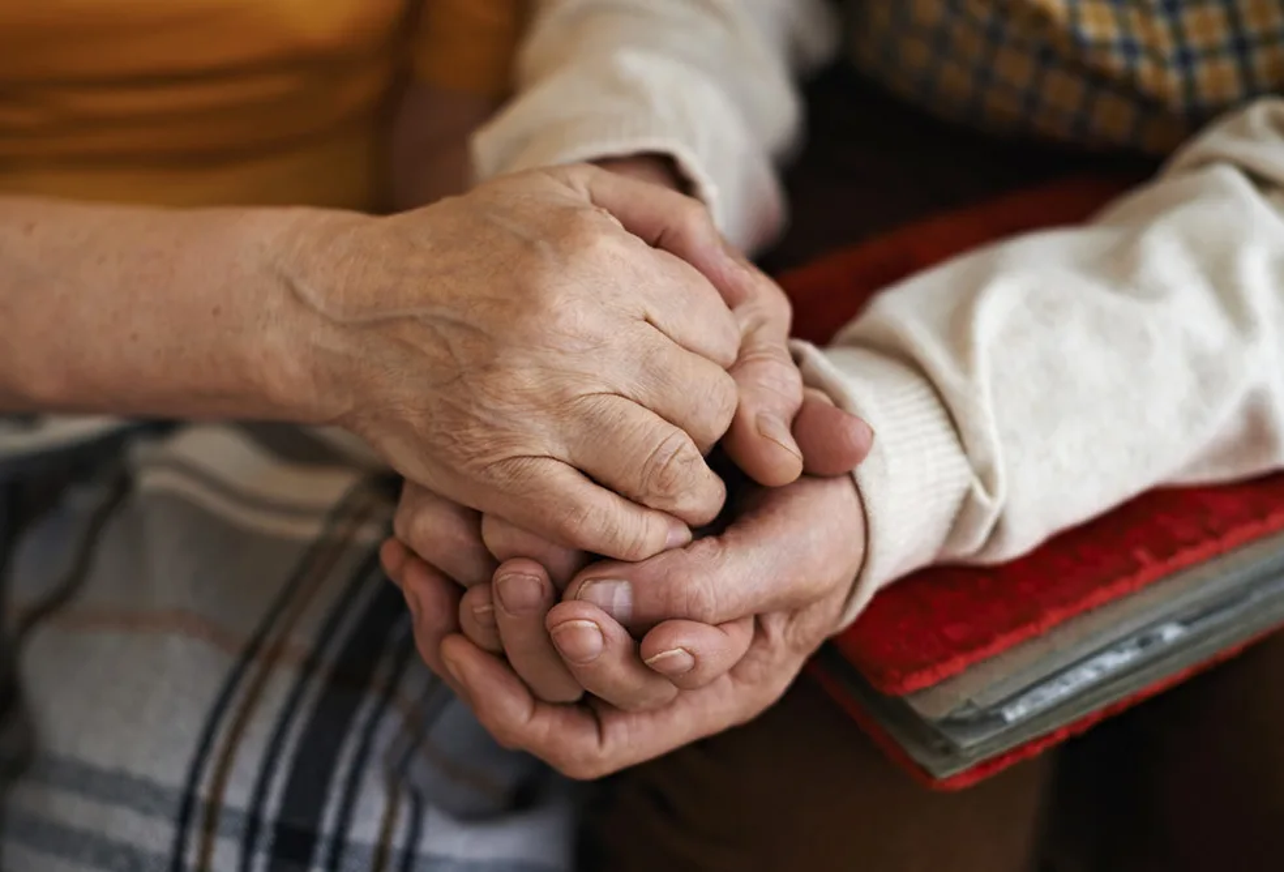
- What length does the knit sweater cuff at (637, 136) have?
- around 9.2 centimeters
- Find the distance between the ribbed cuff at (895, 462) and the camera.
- around 46.8 centimeters
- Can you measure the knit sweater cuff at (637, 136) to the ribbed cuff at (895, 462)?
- around 12.7 centimeters
